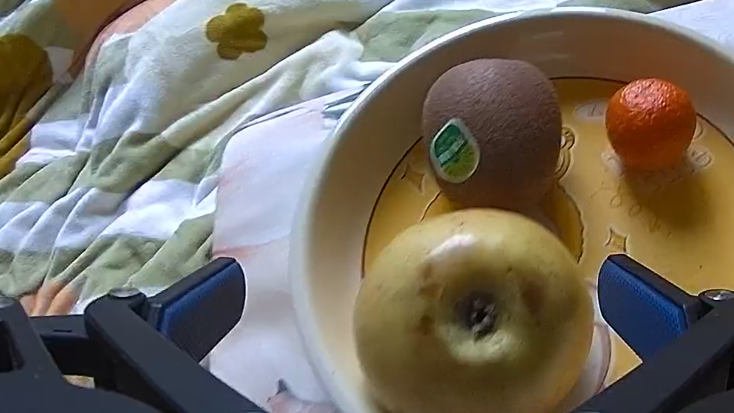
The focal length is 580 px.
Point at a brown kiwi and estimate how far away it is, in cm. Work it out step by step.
Location: (498, 103)
Edges: (422, 129), (560, 138)
Size in pixels = sqrt((560 - 422)**2 + (138 - 129)**2) = 138 px
Real size ~ 5.0 cm
Depth = focal length * real size / size in pixels = 580 * 5.0 / 138 = 21.0 cm
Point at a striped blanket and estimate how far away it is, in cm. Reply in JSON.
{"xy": [135, 5], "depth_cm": 65.7}
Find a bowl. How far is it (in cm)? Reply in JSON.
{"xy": [682, 221], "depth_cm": 20.0}
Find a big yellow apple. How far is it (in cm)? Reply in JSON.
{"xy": [473, 314], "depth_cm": 14.1}
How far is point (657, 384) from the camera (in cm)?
6.9
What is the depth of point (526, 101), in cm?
20.4
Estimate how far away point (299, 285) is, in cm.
18.4
